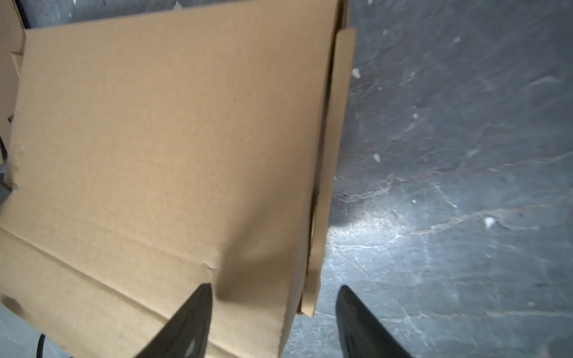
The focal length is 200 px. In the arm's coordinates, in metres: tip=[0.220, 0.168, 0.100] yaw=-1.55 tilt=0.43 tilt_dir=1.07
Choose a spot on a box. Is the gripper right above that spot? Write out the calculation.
Box: at (180, 113)
Going straight down, the gripper lands at: (309, 215)
Offset right in the picture ≈ -0.055 m
Offset up in the picture ≈ 0.077 m
Picture right, in the arm's axes = (cos(yaw), sin(yaw)) = (cos(-1.55), sin(-1.55)) = (0.021, -1.000)
Picture up, in the arm's axes = (-sin(yaw), cos(yaw)) = (1.000, 0.021)
Move = offset right * picture right + offset up * picture up = -0.055 * (0.021, -1.000) + 0.077 * (1.000, 0.021) = (0.076, 0.057) m
Target = tip + move = (0.220, 0.168) + (0.076, 0.057) = (0.296, 0.225) m
Distance to move = sqrt(0.076^2 + 0.057^2) = 0.095 m
Lined up (within 0.02 m)? 0.095 >= 0.02, so no
